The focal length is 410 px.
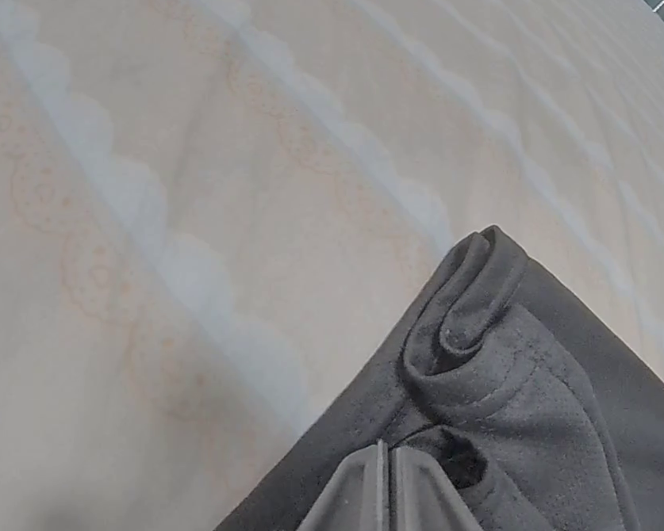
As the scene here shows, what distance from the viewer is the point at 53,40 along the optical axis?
0.118 metres

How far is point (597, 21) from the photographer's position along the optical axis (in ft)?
1.288

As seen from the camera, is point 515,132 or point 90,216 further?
point 515,132

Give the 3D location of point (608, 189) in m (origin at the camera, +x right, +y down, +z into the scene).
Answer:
(0.164, -0.045, 0.209)

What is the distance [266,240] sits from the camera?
0.118m

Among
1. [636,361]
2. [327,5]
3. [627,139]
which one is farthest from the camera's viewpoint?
[627,139]

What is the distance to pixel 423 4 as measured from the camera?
0.714 ft

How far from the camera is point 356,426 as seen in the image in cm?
10.2

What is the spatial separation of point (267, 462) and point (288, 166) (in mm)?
87

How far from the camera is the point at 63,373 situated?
8.5cm

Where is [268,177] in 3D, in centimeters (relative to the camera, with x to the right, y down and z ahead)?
(-2.0, -2.7, 12.7)

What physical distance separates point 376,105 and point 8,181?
0.427ft

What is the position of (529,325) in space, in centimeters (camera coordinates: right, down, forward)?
(5.7, 1.8, 11.2)

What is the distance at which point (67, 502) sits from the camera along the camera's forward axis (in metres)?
0.075

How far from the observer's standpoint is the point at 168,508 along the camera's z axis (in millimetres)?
82

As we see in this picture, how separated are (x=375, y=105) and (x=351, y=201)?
0.169 ft

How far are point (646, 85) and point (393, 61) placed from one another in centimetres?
38.0

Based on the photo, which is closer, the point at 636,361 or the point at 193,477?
the point at 193,477

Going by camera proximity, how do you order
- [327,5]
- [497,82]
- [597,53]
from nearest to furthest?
[327,5] → [497,82] → [597,53]

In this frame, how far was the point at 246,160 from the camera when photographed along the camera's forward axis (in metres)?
0.127

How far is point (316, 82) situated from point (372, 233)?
0.067 meters

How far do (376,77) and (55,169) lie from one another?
12.8 cm

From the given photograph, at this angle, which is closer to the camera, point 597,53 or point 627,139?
point 627,139
